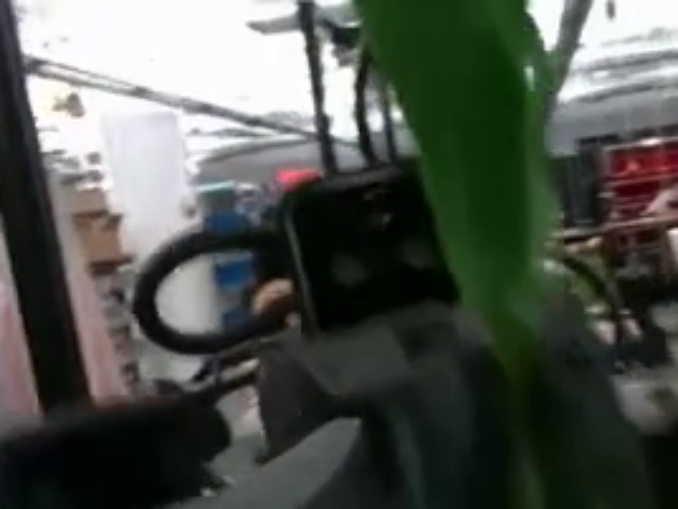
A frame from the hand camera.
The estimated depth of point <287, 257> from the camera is 220 mm.
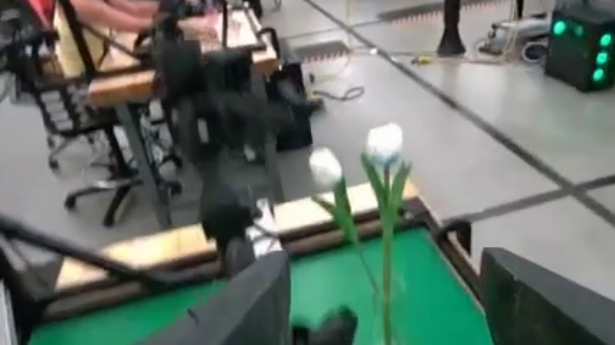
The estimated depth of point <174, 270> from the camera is 898 mm.
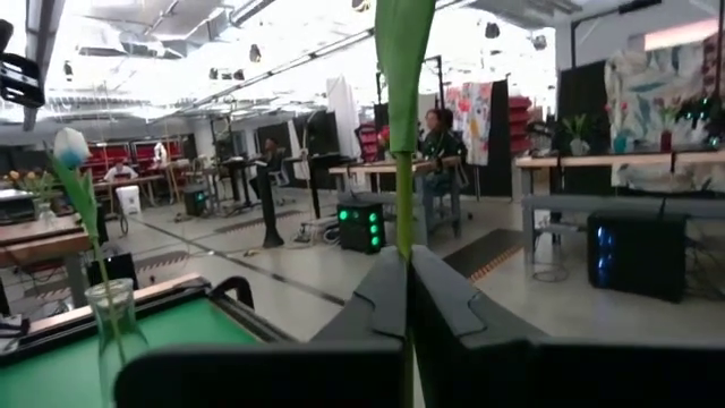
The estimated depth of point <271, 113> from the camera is 5472 mm.
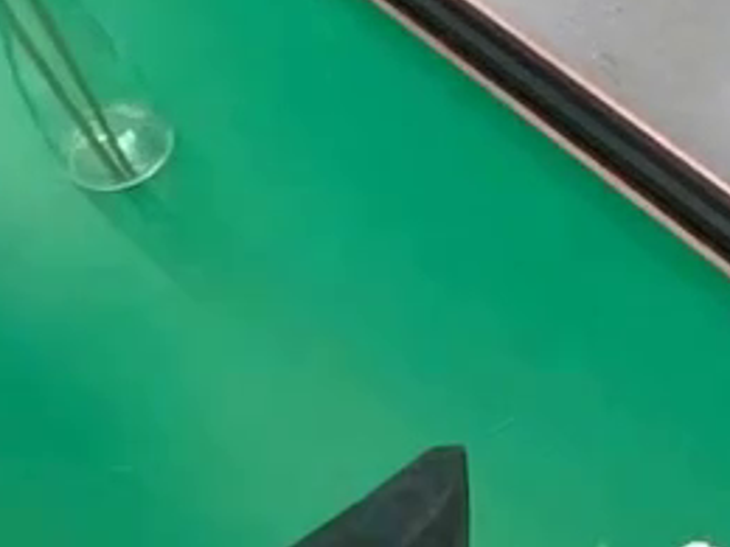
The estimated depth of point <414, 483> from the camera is 91 mm.
